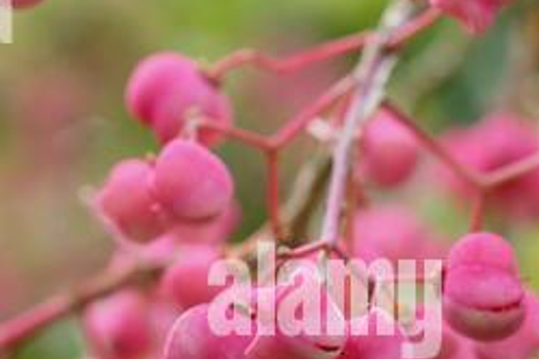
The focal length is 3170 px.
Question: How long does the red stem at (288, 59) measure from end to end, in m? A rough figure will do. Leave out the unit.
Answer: 0.02

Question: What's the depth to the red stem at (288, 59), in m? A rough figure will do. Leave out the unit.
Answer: 0.39

